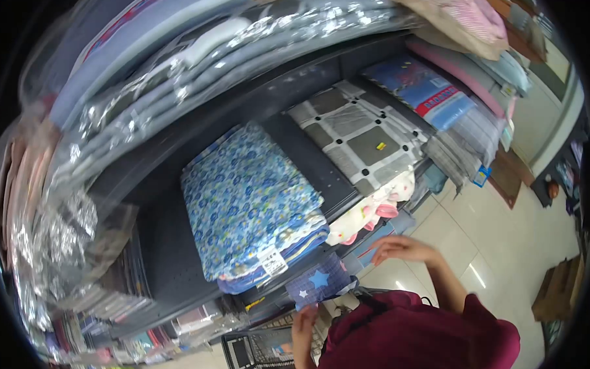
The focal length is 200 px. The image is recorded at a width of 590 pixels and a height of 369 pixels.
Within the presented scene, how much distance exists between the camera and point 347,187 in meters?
0.41

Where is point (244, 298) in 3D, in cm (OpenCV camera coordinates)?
(-18.2, 41.2, 62.1)

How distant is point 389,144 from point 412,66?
38.3cm

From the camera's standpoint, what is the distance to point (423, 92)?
1.515ft

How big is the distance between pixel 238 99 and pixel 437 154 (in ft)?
2.81

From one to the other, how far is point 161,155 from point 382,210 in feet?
2.32

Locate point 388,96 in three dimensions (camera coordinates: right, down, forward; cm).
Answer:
(27.9, -26.1, 50.9)

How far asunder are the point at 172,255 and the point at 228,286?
0.23 metres

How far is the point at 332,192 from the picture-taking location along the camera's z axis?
415 mm

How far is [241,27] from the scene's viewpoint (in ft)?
0.23

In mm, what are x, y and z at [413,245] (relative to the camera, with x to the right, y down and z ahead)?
(245, 126, 345)

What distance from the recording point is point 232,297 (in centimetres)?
60.2

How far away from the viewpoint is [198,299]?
0.36 m

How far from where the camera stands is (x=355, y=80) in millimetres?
559

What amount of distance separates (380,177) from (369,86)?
327 mm

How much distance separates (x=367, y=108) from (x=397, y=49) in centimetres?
38.8

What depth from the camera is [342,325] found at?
0.46 m

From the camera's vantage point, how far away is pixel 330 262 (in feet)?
2.64
